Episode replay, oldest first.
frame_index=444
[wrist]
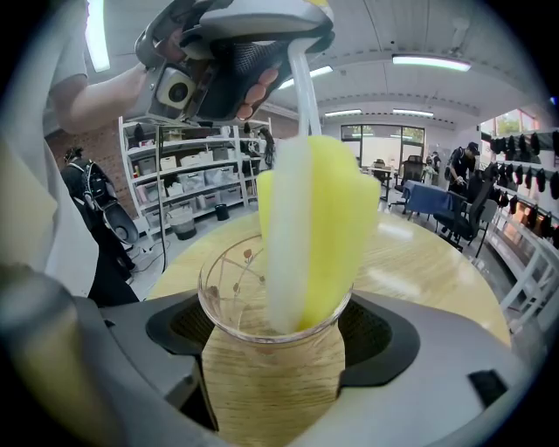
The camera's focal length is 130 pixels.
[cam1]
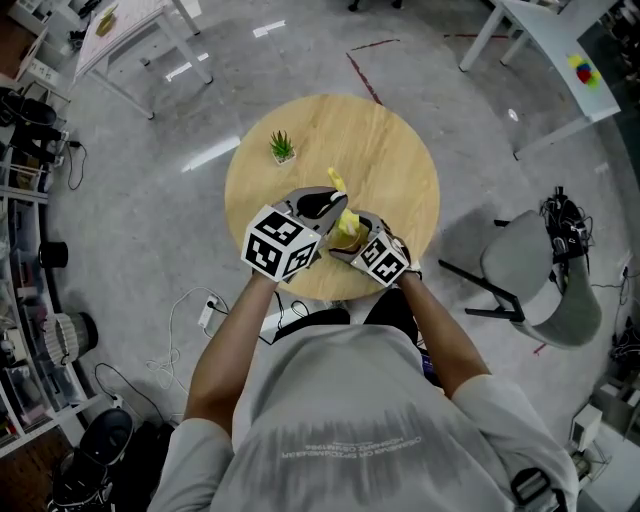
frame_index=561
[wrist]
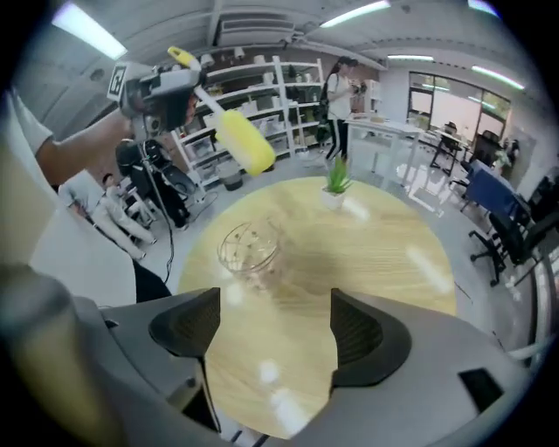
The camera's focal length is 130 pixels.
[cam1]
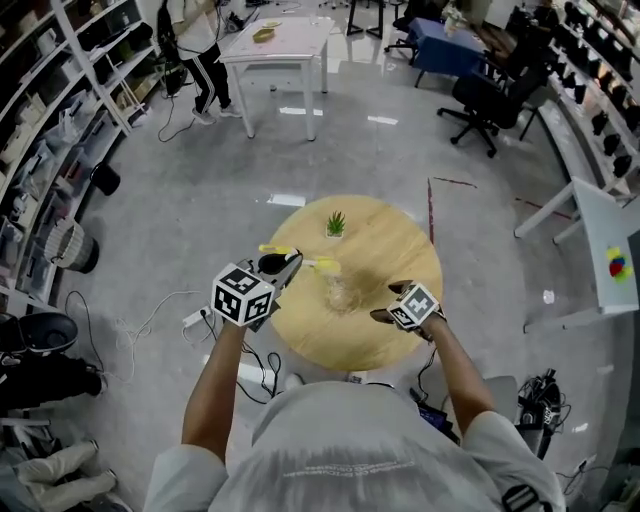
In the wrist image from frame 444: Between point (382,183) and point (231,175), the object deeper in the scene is point (382,183).
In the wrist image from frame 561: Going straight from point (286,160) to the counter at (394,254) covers 2.8 m.
